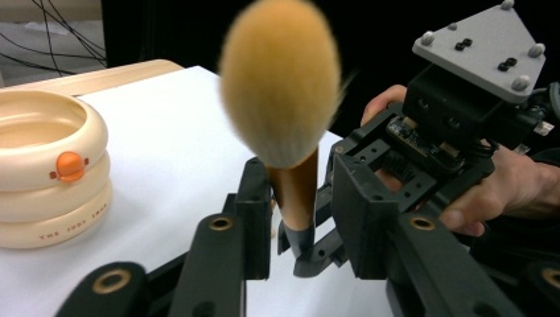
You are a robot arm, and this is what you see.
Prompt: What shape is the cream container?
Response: It is round, with stacked, bulging rings.

Prompt: Tell me: the point at (127,138) or the point at (296,194), which is nearer the camera? Reply in plain English.
Response: Of the point at (127,138) and the point at (296,194), the shallower in depth is the point at (296,194).

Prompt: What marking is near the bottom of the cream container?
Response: Small printed lettering

Prompt: What distance is there between the pot at (40,172) and the point at (296,194)? Report lengths in centimetres. Reply in plain English.
Response: distance from the pot at (40,172) to the point at (296,194) is roughly 19.1 cm

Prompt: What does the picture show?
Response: A gripper holds a fluffy brush above a white table, with a cream ringed container on the left and a hand holding another gripper device on the right.

Prompt: What's the 3D distance the point at (482,190) to the point at (485,169)? Report lengths in centimetres. Reply in plain English.
Response: As the crow flies, the point at (482,190) to the point at (485,169) is 1.2 cm.

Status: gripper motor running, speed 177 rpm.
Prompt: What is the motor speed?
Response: 177 rpm

